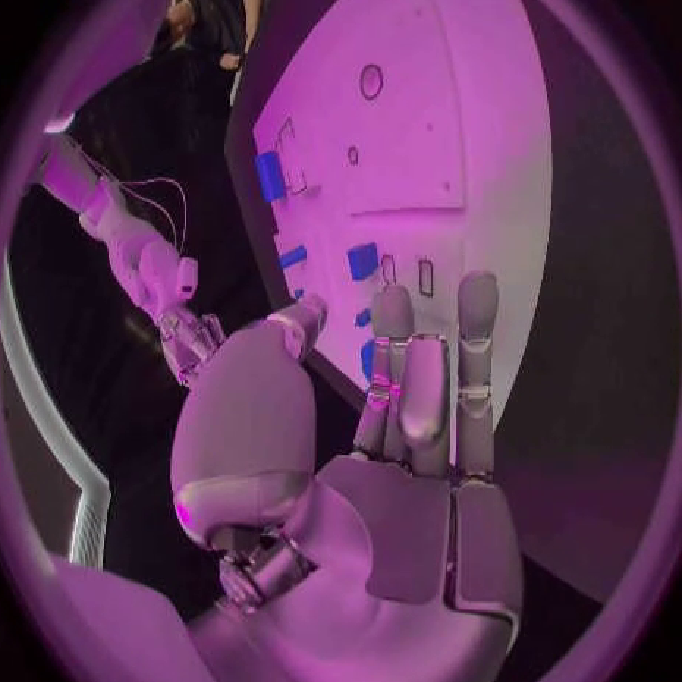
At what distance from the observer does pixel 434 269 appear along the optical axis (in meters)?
0.136

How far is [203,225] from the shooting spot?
49.8 centimetres

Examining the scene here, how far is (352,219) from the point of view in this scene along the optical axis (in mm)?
183

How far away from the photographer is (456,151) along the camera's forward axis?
83mm

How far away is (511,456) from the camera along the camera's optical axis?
0.443 ft

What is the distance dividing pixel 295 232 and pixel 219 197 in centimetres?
43.8

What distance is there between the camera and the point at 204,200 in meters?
0.472

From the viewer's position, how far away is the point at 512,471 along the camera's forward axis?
139mm

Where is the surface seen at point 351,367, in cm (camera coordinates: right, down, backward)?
(1.8, 3.6, -34.3)

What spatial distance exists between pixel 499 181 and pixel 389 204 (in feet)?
0.267

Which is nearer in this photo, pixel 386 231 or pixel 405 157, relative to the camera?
pixel 405 157

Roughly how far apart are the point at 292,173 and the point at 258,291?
0.560m

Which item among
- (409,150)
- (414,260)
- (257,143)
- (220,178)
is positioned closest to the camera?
(409,150)

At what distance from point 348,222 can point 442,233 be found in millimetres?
101

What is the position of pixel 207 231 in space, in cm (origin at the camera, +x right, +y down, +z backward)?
(-42.4, -28.0, -51.3)

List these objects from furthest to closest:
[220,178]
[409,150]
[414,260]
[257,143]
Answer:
[220,178] → [257,143] → [414,260] → [409,150]

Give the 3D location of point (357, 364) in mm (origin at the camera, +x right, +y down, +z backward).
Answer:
(26, 30, -317)

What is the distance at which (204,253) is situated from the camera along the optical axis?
20.93 inches

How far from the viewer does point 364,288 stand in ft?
0.704

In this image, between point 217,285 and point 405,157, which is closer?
point 405,157

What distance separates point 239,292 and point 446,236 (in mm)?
694

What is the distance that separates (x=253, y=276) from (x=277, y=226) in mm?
384

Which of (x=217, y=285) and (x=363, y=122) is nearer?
(x=363, y=122)
